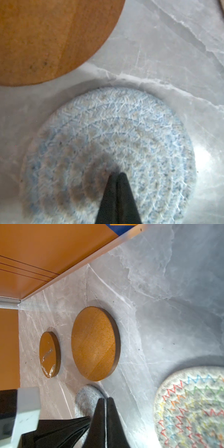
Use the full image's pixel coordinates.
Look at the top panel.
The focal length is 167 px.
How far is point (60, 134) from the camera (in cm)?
8.9
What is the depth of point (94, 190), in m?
0.094
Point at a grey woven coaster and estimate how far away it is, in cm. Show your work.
Location: (110, 137)
Edges: (23, 163), (194, 163)
Size in the image = 194 - 23 = 171 px
True size ≈ 10.4 cm
Distance = focal length · true size / size in the image = 167 · 10.4 / 171 = 10.2 cm
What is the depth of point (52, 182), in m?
0.090
